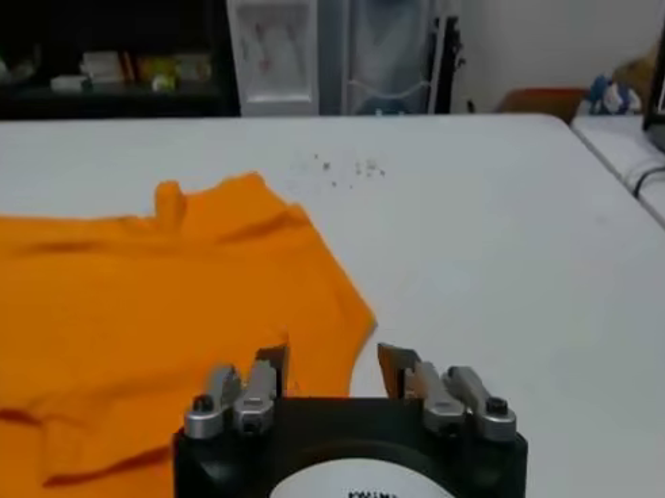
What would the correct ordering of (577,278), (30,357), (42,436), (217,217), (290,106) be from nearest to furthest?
1. (42,436)
2. (30,357)
3. (577,278)
4. (217,217)
5. (290,106)

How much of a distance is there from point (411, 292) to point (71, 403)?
27.3 centimetres

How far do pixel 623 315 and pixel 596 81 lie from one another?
5.776 feet

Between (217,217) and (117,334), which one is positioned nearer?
(117,334)

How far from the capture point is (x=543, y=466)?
27.5cm

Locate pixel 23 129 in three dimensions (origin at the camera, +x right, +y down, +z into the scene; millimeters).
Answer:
(-470, -182, 659)

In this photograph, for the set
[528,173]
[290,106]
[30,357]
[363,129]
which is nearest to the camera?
[30,357]

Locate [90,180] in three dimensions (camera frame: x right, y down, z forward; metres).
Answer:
(-0.299, -0.084, 0.539)

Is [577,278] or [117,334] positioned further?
[577,278]

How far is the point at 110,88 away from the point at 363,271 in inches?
69.43

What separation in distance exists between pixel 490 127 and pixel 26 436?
0.630 m

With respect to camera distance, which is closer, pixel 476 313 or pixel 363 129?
pixel 476 313

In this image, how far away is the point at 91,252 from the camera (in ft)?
1.411

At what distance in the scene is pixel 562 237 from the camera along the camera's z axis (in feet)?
1.470

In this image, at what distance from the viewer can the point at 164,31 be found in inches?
70.80

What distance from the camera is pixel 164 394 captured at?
1.007 feet

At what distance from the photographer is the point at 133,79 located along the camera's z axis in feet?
6.005

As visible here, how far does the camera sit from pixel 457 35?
5.752 ft

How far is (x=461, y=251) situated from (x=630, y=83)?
1826 mm

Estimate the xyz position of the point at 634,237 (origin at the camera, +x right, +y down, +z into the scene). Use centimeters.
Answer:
(29.4, -1.1, 44.7)

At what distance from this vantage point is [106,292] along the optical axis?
38.6cm

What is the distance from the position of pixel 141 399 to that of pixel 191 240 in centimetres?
18.3

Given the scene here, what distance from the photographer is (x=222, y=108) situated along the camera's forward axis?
5.683 ft
